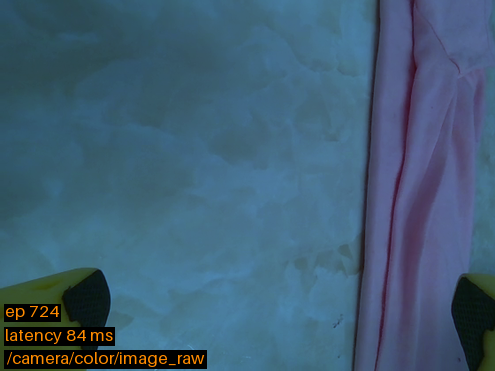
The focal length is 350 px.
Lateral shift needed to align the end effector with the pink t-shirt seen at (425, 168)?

10.4 centimeters right

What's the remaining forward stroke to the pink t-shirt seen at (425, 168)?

15.2 centimeters

